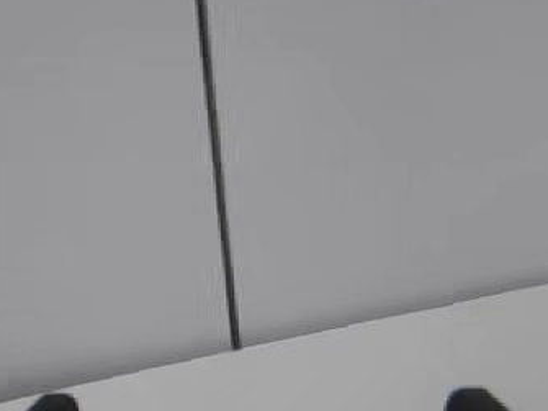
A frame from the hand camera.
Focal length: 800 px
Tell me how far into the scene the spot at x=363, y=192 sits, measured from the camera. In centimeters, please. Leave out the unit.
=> 52.3
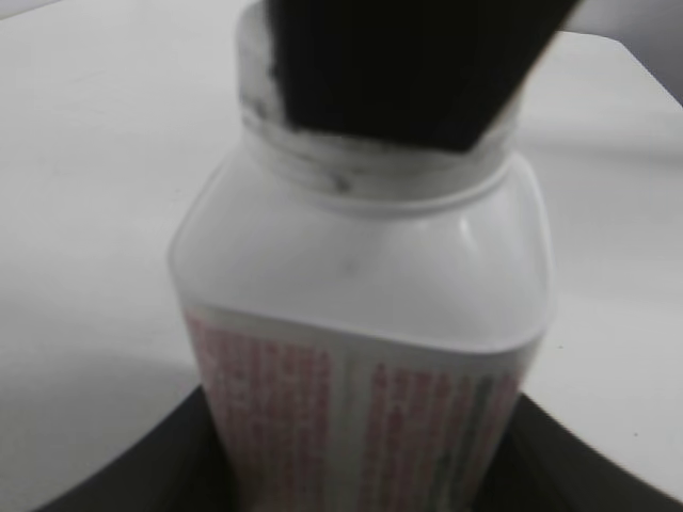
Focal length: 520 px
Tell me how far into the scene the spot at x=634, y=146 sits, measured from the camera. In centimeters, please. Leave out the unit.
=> 32.6
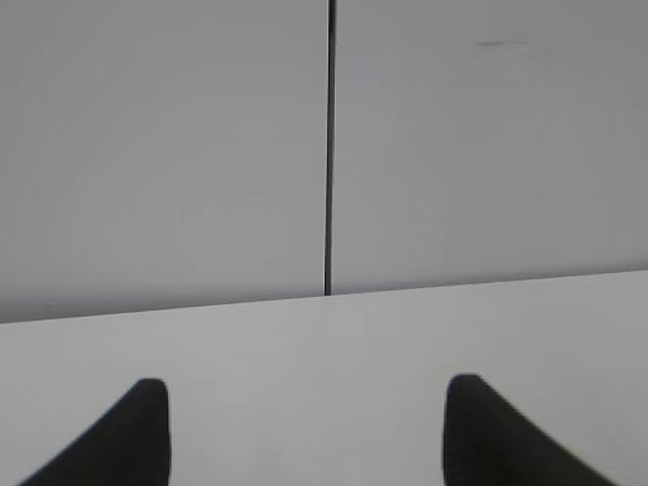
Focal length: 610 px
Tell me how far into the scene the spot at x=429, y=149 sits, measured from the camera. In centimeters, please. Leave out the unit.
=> 53.8
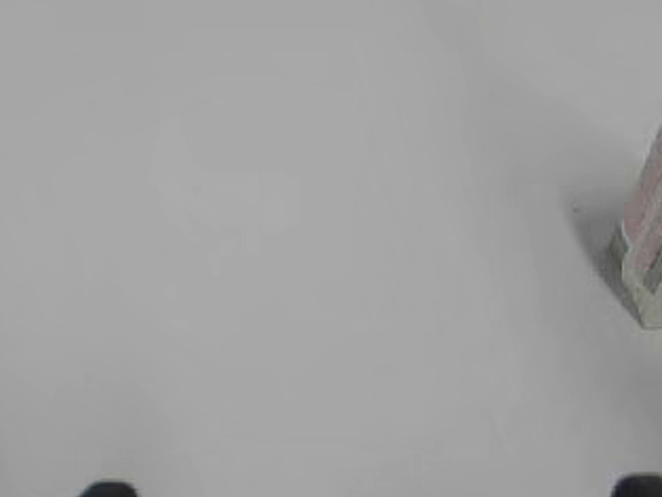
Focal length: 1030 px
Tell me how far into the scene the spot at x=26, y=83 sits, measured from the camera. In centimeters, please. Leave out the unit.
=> 49.4
